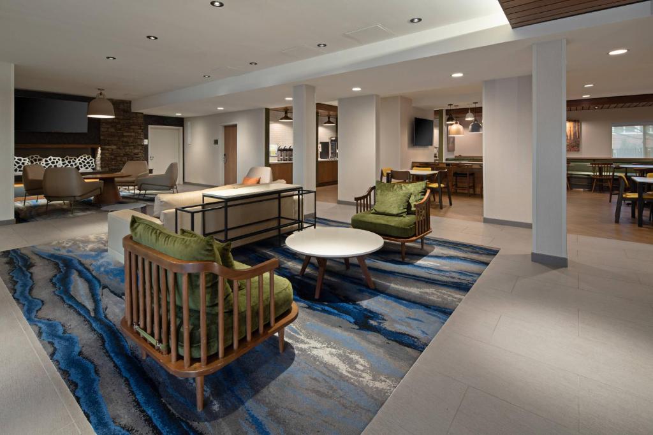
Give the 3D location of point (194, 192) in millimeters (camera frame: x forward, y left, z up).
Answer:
(4617, 1660, 314)

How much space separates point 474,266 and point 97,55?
6091 mm

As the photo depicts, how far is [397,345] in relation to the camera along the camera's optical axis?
2.37m

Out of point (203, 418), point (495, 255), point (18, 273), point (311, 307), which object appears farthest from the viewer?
point (495, 255)

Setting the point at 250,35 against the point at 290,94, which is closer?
the point at 250,35

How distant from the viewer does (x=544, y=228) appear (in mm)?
4043

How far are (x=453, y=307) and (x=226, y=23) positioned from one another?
385cm

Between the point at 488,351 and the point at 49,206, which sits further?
the point at 49,206

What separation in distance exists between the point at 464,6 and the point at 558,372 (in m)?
3.48

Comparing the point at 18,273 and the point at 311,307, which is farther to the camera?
the point at 18,273

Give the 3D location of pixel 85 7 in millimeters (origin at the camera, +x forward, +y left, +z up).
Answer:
(3758, 2470, 2153)

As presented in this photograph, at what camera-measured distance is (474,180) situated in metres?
9.73

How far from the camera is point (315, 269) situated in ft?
12.7

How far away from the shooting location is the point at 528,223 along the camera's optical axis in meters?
5.97

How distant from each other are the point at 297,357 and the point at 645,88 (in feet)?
31.7

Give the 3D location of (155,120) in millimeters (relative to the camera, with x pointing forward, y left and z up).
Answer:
(11586, 5396, 3066)

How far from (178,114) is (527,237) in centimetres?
1037

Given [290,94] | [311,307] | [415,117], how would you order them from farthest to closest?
[415,117] > [290,94] > [311,307]

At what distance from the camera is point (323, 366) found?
2131 millimetres

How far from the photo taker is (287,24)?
165 inches

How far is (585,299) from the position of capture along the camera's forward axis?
122 inches

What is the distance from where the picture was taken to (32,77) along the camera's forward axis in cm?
721

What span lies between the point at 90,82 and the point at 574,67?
881cm
